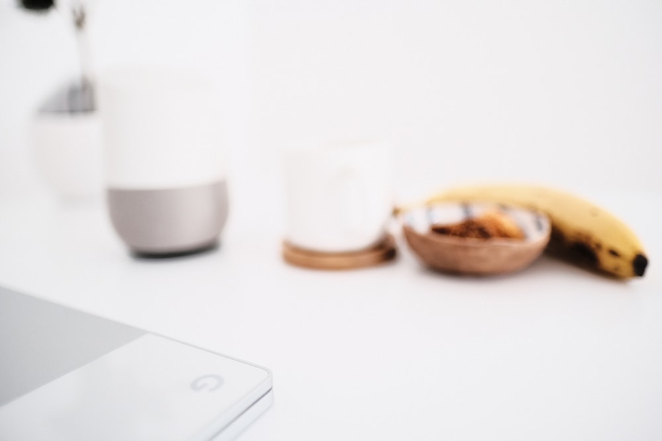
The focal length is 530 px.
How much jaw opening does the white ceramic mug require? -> About 9.6 cm.
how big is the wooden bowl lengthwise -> About 10.2 cm.
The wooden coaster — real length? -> 8.9 cm end to end.
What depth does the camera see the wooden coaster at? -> It's about 42.0 cm away.
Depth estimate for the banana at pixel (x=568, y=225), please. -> Estimated at 40.7 cm.
